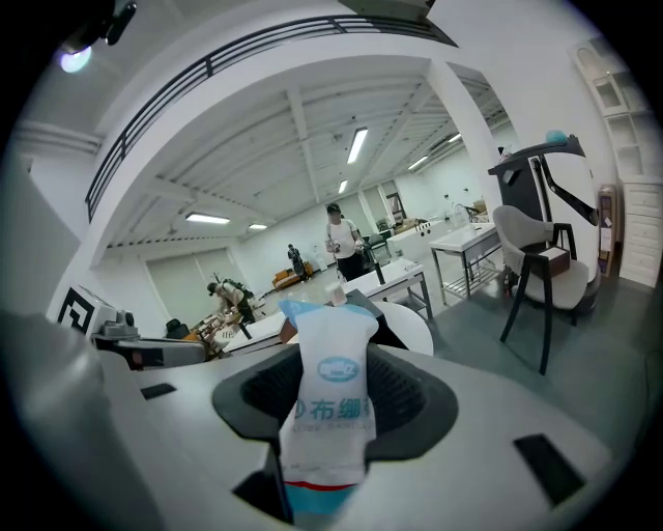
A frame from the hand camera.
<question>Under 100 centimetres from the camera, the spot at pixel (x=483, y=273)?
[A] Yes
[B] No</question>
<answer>[B]</answer>
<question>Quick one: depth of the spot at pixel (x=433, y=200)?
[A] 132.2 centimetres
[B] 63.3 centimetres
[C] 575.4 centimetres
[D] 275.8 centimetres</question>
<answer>[C]</answer>
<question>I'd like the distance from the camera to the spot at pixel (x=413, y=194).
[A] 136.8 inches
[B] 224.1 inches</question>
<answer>[B]</answer>
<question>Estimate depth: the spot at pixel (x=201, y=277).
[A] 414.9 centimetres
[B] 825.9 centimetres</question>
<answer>[A]</answer>
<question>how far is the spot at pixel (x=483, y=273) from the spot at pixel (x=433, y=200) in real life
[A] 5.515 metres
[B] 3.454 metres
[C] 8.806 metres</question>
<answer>[A]</answer>
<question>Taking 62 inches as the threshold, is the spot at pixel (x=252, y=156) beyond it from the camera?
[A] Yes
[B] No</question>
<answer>[A]</answer>
